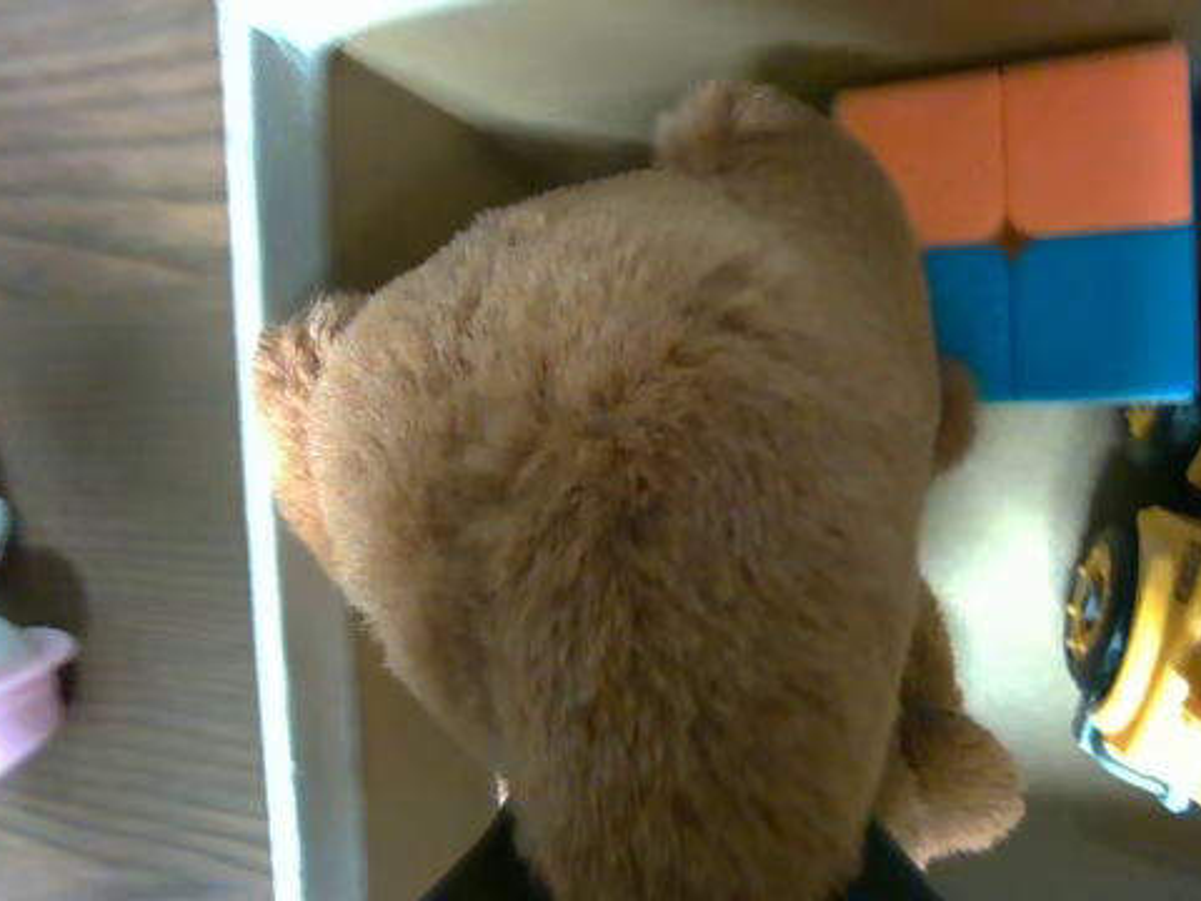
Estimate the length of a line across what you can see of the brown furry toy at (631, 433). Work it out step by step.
True size ≈ 6.4 cm
Opposite edges: (507, 208), (860, 846)
Size in pixels = √((860 - 507)² + (846 - 208)²) = 729 px
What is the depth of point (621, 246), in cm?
7.2
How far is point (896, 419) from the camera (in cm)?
7.2
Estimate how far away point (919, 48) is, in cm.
11.5
